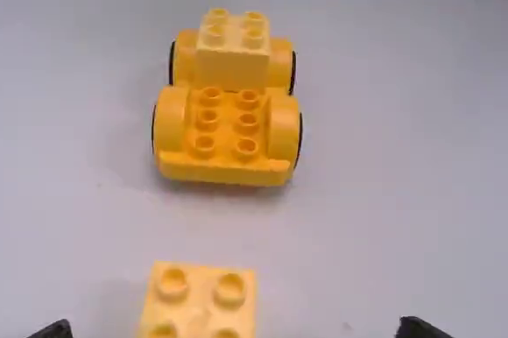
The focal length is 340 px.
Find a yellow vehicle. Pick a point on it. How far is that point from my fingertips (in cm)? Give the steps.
Where the fingertips would meet: at (236, 337), depth ≈ 9.5 cm
Yellow vehicle: at (226, 118), depth ≈ 14.0 cm
Forward = object depth − fingertip depth = 14.0 − 9.5 = 4.5 cm
Right of the fingertips ≈ -0.4 cm
Down from the fingertips ≈ -7.3 cm
Distance = √(forward² + right² + down²) = √(4.5² + (-0.4)² + (-7.3)²) = 8.6 cm
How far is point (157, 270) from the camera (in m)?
0.098
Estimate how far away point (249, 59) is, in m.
0.143
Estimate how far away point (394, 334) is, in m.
0.116
